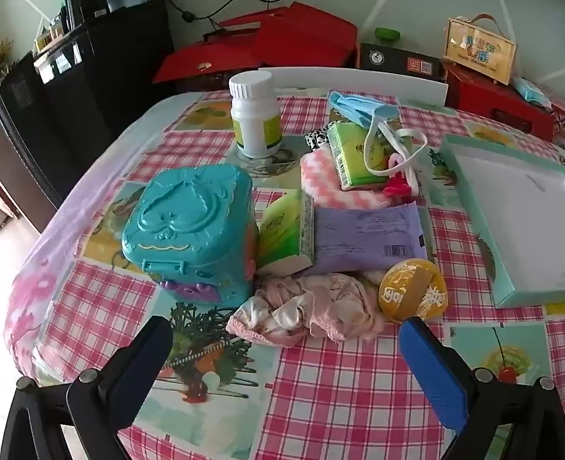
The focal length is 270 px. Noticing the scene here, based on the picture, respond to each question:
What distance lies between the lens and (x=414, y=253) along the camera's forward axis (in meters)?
0.184

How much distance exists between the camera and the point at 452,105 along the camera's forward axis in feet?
1.595

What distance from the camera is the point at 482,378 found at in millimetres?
54

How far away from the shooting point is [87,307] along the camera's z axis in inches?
8.05

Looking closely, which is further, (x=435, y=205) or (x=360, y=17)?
(x=360, y=17)

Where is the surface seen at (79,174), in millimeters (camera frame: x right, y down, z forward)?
(-549, -158, 558)

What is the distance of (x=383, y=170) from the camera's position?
21.3cm

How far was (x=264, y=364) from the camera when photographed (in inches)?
6.69

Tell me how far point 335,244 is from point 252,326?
0.085 metres

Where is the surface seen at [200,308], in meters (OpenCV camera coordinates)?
(-0.068, 0.064, 0.206)

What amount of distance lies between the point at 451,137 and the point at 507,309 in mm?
229

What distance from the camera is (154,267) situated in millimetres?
139

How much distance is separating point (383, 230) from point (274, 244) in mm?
87

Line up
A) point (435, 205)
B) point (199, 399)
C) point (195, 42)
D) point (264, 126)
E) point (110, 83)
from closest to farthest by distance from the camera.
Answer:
1. point (199, 399)
2. point (435, 205)
3. point (264, 126)
4. point (110, 83)
5. point (195, 42)

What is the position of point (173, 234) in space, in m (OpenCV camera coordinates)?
(-0.062, 0.002, 0.143)

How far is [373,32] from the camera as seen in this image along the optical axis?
0.604 meters

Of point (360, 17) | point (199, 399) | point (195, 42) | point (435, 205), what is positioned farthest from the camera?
point (195, 42)

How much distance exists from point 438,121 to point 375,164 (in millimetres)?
259

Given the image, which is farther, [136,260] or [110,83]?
[110,83]

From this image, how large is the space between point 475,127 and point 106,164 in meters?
0.633

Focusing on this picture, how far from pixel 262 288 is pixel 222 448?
4.83 inches

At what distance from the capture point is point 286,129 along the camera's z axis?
0.371 metres
